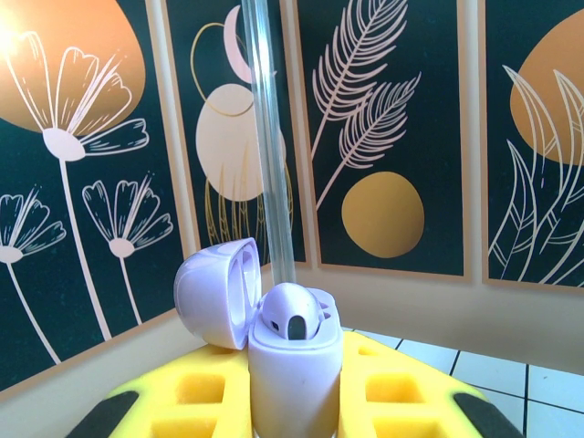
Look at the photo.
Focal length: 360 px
The depth of the point at 43,15 is 0.475m.
The estimated depth of the point at 561,225 from the camera is 0.576m.
The z-distance from the camera to the point at 472,87 is 0.606m.
The distance from the camera to the point at 299,249 minus the distance to the point at 28,74 comes out to 0.419m.
The point at 261,239 is at a depth of 0.861m.
The distance from the camera to the point at 71,140 is 0.506m.
The vector from the point at 43,15 to the point at 28,74 has a length of 0.085m.
